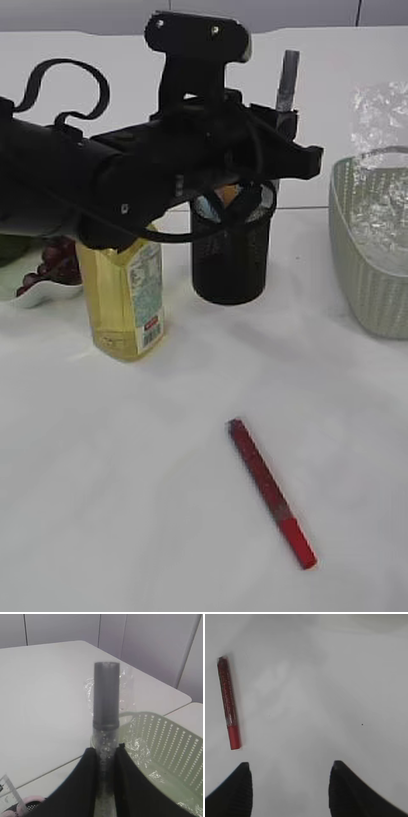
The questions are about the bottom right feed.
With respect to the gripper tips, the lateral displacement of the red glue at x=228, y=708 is 0.079 metres left.
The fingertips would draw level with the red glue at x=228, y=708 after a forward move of 0.198 metres.
